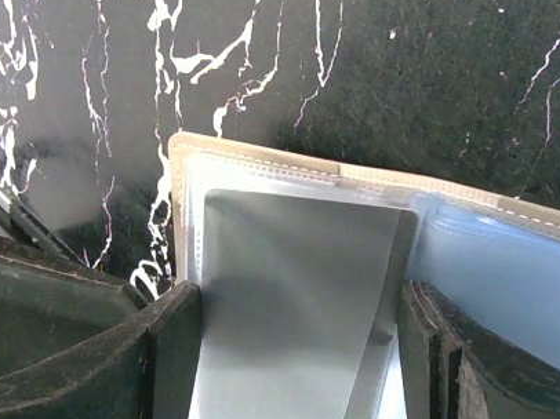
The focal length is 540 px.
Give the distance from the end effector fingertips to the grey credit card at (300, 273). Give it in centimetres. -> Approximately 0.8 centimeters
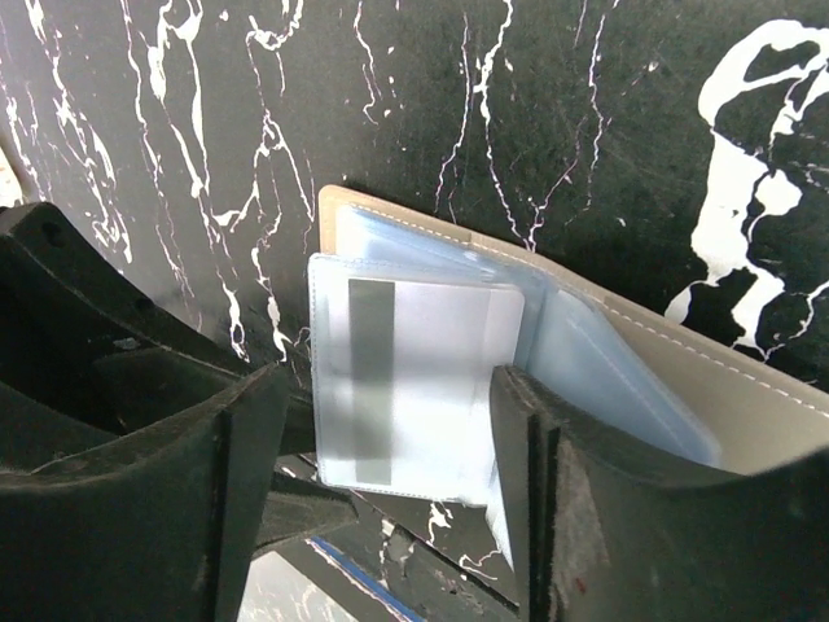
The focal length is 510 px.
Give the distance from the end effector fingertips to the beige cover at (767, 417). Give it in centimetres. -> Approximately 9.5 centimeters
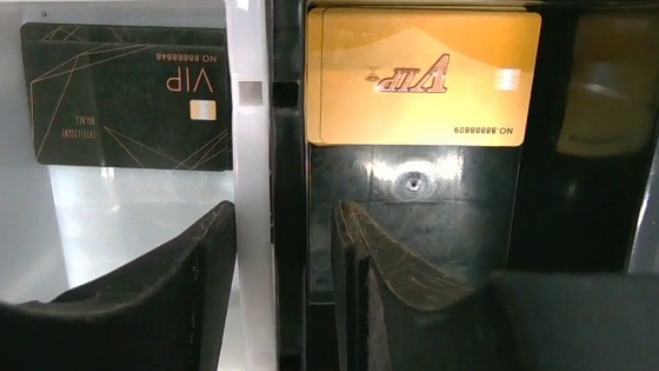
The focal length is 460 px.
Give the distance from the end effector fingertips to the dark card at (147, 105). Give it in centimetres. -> Approximately 8.9 centimeters
